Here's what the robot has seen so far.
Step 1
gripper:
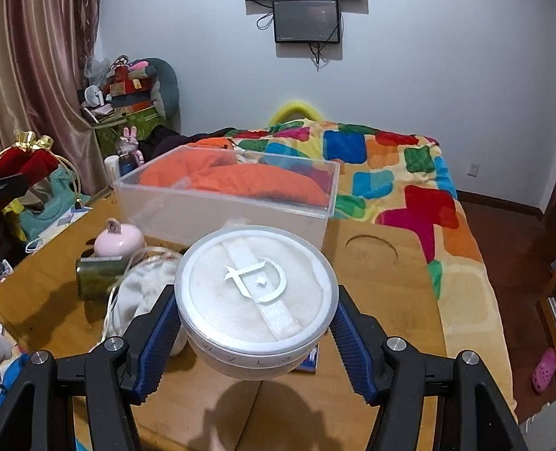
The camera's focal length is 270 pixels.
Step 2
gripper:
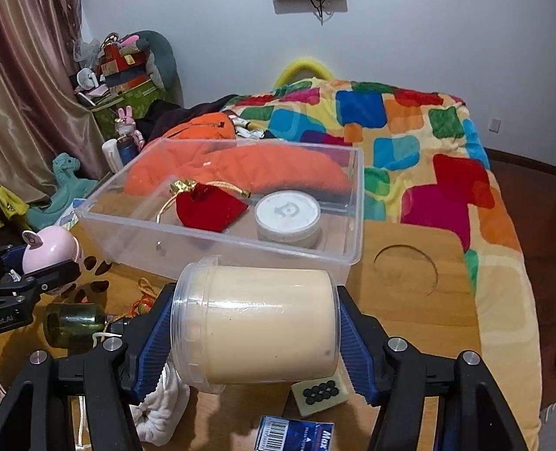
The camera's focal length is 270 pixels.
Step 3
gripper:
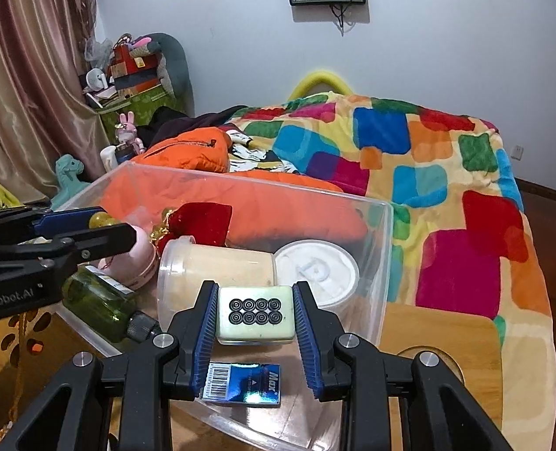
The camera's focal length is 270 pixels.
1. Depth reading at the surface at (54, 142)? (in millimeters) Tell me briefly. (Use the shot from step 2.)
Close to 1344 mm.
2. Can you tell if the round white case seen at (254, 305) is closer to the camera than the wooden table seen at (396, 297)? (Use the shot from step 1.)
yes
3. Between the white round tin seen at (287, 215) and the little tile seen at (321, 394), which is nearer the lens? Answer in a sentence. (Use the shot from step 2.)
The little tile is closer.
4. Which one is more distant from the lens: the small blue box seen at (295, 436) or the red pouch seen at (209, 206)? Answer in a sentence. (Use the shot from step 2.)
The more distant is the red pouch.
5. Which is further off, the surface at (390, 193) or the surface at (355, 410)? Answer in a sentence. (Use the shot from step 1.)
It would be the surface at (390, 193).
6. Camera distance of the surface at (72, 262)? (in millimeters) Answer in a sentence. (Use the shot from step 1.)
The depth is 268 mm.
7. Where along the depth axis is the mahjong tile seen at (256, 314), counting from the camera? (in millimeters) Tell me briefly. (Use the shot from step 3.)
109 mm.
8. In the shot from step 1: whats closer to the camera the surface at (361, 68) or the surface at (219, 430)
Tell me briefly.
Should be the surface at (219, 430).
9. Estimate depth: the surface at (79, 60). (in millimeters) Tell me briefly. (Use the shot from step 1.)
About 1384 mm from the camera.
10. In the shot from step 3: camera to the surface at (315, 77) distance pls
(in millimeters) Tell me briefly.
1359 mm or so.
